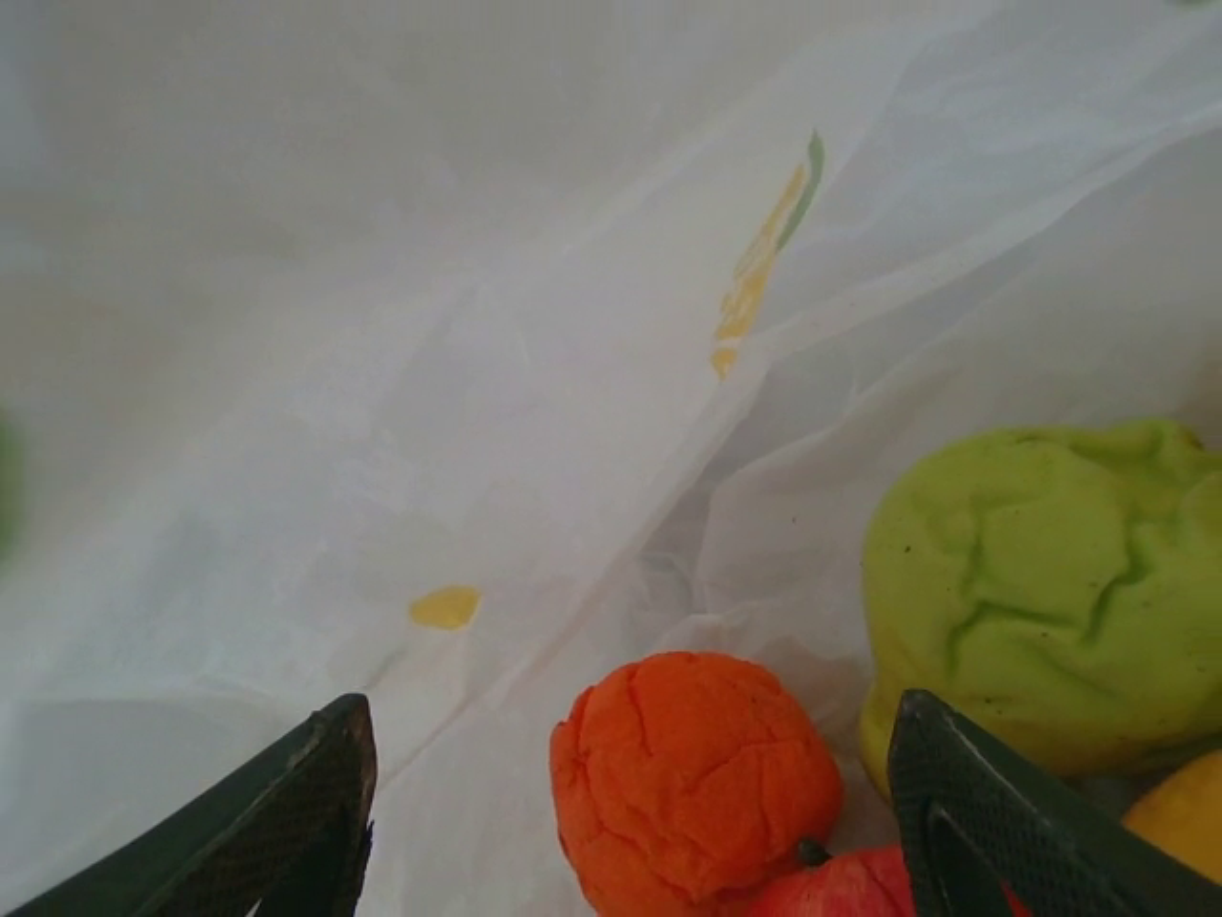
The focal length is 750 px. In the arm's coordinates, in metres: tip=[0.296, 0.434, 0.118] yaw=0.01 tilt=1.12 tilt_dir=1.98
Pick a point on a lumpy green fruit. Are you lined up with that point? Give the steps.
Lumpy green fruit: pixel (1041, 583)
Where the gripper would land if lowered straight down: (920, 798)
Gap right in the image: about 0.043 m
Gap up in the image: about 0.024 m
Image right, in the arm's axes = (cos(yaw), sin(yaw)) = (cos(0.01), sin(0.01)) = (1.000, 0.010)
Image up, in the arm's axes = (-sin(yaw), cos(yaw)) = (-0.010, 1.000)
Move = gap right * image right + gap up * image up = 0.043 * (1.000, 0.010) + 0.024 * (-0.010, 1.000) = (0.043, 0.024) m
Goal = tip + move = (0.296, 0.434) + (0.043, 0.024) = (0.339, 0.458) m
Length of the move = sqrt(0.043^2 + 0.024^2) = 0.049 m
Lined up (within 0.02 m)? 0.049 >= 0.02, so no
